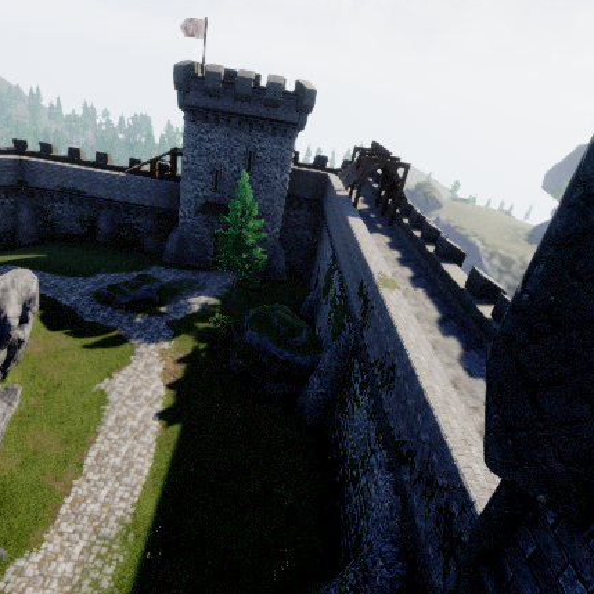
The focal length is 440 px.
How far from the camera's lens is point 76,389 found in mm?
23804

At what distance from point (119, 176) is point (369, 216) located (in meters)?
25.7

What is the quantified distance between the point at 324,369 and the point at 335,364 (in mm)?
790

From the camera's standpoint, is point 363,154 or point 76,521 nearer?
point 76,521

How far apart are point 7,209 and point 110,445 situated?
3574 centimetres

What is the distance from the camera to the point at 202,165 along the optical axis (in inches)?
1638

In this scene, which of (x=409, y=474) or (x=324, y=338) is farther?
(x=324, y=338)

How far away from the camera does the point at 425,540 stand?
10.2 meters

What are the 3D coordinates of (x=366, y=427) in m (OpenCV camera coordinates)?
(2.88, 5.51, 18.36)

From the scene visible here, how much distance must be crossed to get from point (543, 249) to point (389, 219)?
32.0 metres

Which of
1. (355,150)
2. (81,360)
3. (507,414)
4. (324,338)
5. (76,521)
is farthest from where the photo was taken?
(355,150)

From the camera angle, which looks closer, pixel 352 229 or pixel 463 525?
pixel 463 525

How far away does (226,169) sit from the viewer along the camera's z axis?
4184cm

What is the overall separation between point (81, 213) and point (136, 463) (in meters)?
34.8

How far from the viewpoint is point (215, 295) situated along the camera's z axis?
128 ft

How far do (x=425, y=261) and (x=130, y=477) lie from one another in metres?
19.0

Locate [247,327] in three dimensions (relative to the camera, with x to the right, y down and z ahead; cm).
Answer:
(-355, 222, 3080)

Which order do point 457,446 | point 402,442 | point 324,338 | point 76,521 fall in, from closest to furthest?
point 457,446, point 402,442, point 76,521, point 324,338

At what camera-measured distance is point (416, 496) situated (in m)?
11.2

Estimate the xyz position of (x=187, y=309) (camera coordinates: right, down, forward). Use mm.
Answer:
(-8934, 1102, 35484)

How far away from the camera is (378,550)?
1252cm

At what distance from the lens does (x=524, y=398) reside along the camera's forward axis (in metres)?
2.32

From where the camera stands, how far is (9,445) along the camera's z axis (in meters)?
18.8
